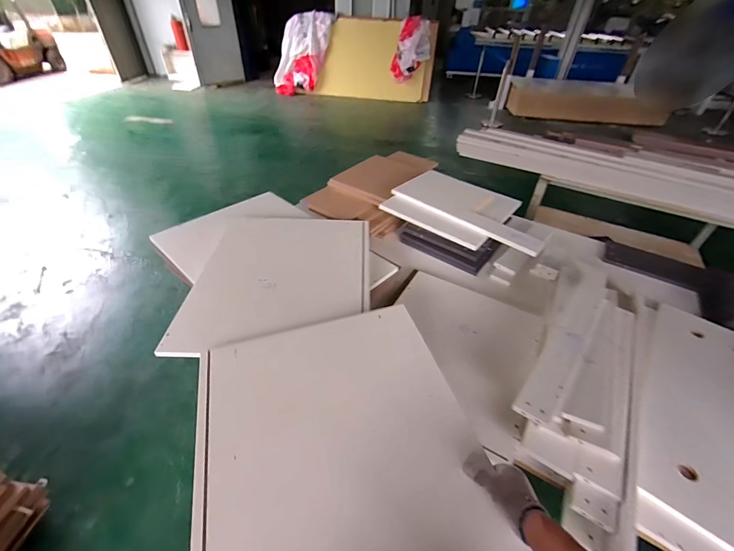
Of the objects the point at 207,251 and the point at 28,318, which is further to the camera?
the point at 28,318

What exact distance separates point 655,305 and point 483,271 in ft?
2.602

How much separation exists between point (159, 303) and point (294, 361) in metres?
1.812

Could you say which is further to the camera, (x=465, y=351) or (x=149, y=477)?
(x=149, y=477)

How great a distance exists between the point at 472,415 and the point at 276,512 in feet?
1.894

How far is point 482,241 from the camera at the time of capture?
1267 millimetres

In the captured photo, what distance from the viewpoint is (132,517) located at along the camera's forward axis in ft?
4.053

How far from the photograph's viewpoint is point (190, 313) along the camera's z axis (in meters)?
0.925

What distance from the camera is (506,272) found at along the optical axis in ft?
4.594

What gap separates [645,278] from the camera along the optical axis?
139.1 centimetres

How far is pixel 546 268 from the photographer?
136.9cm

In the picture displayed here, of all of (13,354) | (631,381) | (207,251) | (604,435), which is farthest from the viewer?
(13,354)

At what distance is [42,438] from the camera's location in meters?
1.475

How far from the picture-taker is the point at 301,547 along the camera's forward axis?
0.550m

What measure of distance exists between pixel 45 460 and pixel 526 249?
7.139ft

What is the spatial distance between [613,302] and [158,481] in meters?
1.854

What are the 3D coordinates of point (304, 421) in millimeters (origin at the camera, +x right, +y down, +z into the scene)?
(-140, 329, 737)

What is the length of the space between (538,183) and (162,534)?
2.847 metres

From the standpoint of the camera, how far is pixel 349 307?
3.226 feet

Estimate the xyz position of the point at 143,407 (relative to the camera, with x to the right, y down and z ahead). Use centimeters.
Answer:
(-106.9, 63.0, 155.6)

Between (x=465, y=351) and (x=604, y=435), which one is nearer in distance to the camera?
(x=604, y=435)

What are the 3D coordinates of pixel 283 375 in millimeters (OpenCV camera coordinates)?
(-207, 248, 808)

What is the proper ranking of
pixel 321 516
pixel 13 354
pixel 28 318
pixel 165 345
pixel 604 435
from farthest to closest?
pixel 28 318 > pixel 13 354 > pixel 165 345 > pixel 604 435 > pixel 321 516
